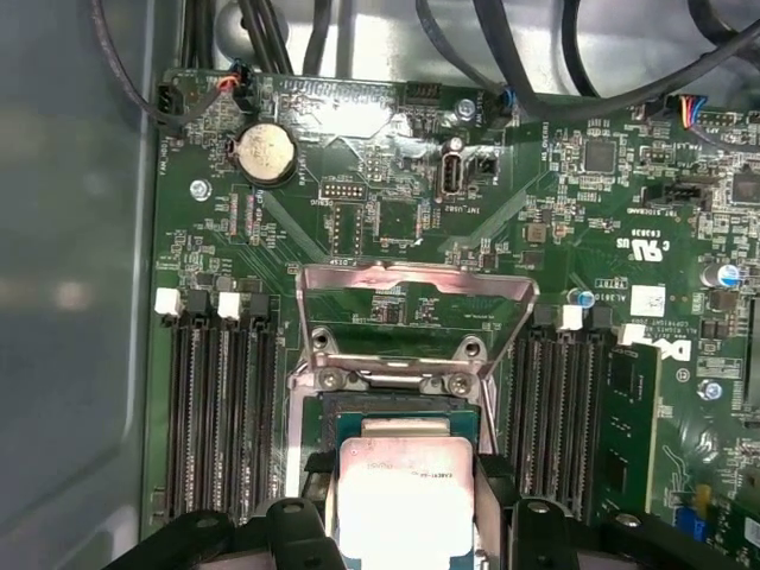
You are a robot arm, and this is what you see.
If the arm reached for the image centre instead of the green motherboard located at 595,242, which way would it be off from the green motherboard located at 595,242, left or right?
left
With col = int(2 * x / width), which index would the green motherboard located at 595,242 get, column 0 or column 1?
column 1
